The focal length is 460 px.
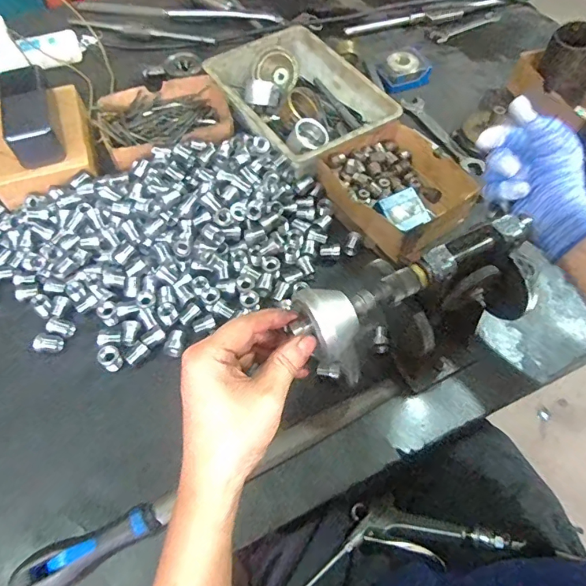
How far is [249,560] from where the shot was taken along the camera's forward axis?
0.484 metres

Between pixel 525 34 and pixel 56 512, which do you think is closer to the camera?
pixel 56 512

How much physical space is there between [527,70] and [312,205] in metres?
0.392

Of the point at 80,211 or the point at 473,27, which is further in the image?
the point at 473,27

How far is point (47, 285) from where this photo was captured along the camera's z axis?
515 mm

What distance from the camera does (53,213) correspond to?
0.536 meters

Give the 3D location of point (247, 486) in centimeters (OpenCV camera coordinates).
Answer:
(-3.9, 16.6, 39.6)

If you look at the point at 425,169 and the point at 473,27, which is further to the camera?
the point at 473,27

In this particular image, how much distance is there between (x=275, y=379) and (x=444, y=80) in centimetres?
66.1

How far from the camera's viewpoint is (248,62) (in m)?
0.677

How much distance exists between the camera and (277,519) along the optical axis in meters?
0.400

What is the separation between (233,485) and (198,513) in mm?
26

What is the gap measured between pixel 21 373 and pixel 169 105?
1.346ft

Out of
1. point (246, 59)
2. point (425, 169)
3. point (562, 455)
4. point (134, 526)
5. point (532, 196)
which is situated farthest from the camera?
point (562, 455)

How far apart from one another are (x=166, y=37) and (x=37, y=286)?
1.727ft

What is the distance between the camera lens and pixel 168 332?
47.9 cm

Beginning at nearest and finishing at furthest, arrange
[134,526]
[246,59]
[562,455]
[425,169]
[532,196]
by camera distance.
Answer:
1. [134,526]
2. [532,196]
3. [425,169]
4. [246,59]
5. [562,455]

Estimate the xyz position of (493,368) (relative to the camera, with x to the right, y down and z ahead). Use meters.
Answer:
(0.206, 0.077, 0.477)

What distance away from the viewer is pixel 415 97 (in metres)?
0.715

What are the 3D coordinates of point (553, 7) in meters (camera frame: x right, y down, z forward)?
(1.262, -1.385, 2.235)

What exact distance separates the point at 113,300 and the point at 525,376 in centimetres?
44.4

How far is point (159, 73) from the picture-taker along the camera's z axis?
0.705 metres

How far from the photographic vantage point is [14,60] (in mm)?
709
